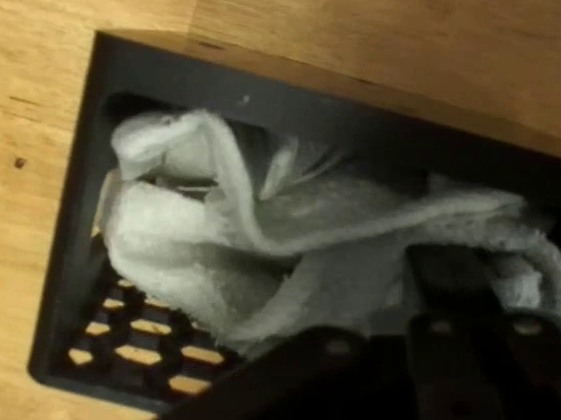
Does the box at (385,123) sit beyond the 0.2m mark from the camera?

No.

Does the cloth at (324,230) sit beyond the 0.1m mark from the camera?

Yes.

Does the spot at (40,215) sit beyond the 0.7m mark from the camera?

No.

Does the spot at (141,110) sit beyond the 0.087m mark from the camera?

Yes.

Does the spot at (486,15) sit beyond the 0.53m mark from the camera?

No.

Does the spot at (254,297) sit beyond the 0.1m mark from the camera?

Yes.

